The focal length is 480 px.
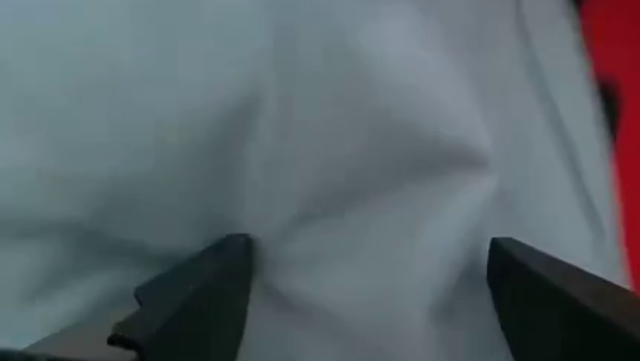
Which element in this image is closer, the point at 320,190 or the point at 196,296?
the point at 196,296

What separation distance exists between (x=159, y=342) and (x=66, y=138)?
57mm

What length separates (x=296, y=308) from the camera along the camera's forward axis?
0.366 feet

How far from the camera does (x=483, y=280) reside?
0.402 ft

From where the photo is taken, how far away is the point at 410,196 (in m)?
0.121

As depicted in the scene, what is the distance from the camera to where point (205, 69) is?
10.6 centimetres

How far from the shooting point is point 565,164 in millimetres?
142

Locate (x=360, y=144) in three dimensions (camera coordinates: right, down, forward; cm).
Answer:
(1.0, -0.9, 11.5)

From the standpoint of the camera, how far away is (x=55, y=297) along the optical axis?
99 mm

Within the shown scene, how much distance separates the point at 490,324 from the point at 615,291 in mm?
47

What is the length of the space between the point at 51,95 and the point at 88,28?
16mm

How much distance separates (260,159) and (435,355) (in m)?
0.062

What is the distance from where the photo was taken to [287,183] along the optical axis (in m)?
0.112

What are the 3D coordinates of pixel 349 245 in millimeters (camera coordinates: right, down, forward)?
(7, 16, 116)

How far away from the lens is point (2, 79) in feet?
0.322

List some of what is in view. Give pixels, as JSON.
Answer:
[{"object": "grey-green garment", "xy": [337, 69]}]

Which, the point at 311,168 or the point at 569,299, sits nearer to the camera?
the point at 569,299

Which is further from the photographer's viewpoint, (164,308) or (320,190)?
(320,190)
